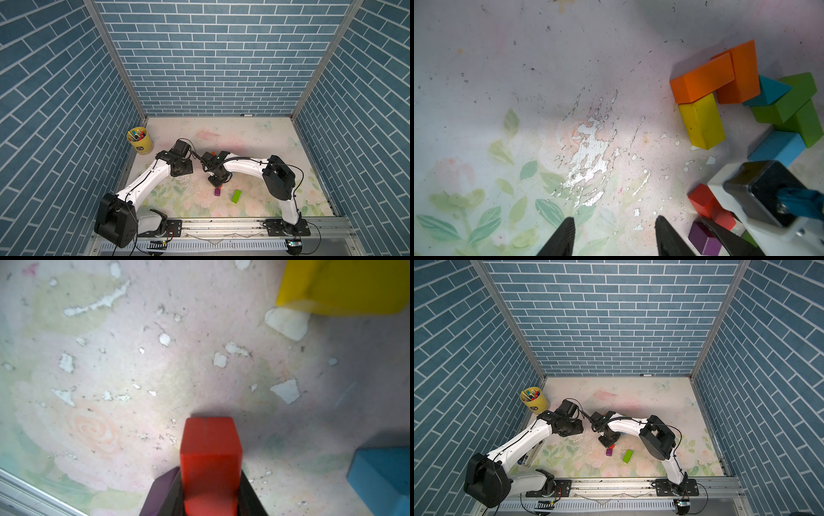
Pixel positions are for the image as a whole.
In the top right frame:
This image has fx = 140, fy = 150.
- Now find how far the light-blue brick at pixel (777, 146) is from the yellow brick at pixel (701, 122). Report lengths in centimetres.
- The distance is about 13.5 cm.
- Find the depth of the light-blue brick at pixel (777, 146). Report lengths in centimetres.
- It's about 20.1 cm away.
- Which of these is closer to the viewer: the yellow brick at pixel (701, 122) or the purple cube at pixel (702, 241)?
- The yellow brick, by the look of it.
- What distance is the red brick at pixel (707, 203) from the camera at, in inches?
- Its depth is about 7.5 in.
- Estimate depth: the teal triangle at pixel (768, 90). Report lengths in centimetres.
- It's roughly 17.4 cm from the lens.
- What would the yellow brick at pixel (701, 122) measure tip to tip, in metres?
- That's around 0.058 m.
